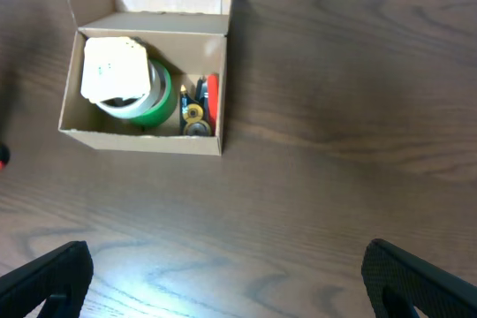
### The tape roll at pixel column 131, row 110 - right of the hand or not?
No.

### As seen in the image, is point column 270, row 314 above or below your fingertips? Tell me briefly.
In the image, point column 270, row 314 is below the fingertips.

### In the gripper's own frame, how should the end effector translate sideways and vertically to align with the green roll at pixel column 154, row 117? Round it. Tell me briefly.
The gripper should go 10 cm left and 5 cm down.

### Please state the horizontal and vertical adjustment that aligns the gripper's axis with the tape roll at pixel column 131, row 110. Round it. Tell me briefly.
Move 12 cm left and 3 cm down.

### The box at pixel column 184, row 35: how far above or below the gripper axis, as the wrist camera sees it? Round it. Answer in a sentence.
The up/down move of the end effector in its own frame that lines it up with the box is 6 cm up.

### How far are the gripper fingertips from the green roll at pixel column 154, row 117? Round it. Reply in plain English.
Straight-line range from the fingertips to the green roll at pixel column 154, row 117: 34 cm.

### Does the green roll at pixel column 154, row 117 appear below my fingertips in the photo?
No.

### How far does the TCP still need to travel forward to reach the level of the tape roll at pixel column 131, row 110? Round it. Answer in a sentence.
In the gripper's forward direction, the gap from the tips to the tape roll at pixel column 131, row 110 measures 29 cm.

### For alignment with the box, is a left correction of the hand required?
Yes.

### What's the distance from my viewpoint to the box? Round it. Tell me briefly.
The camera is separated from the box by 36 cm.

